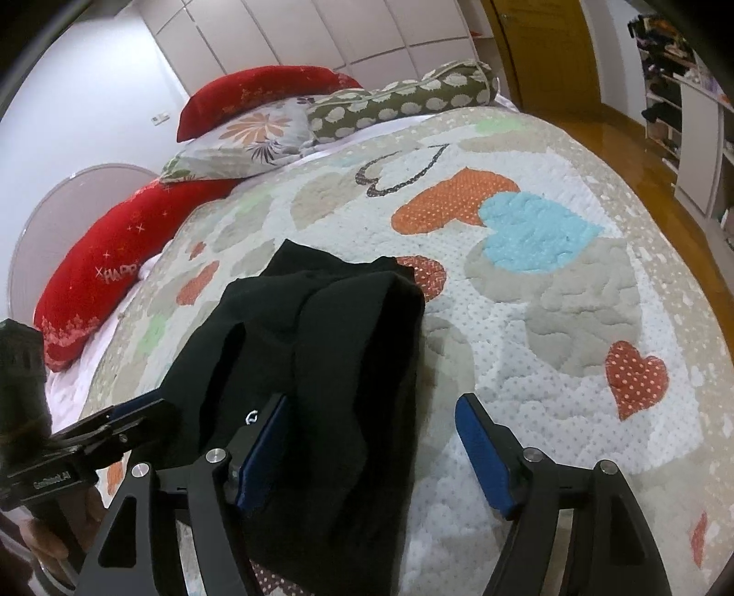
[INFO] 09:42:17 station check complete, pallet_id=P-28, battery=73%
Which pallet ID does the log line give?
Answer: The pallet ID is P-28.
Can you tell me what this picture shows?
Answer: A gripper with open jaws is over a bed with a heart-patterned quilt, a folded black garment and several pillows, with a wooden door in the background.
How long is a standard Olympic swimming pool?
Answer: 50 metres
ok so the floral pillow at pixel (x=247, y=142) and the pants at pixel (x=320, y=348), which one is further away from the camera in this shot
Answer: Depth comparison of the floral pillow at pixel (x=247, y=142) and the pants at pixel (x=320, y=348): the farther is the floral pillow.
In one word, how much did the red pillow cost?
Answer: Unknown
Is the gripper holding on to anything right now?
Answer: No, its jaws are open and nothing is gripped, though the left one is over the dark cloth.
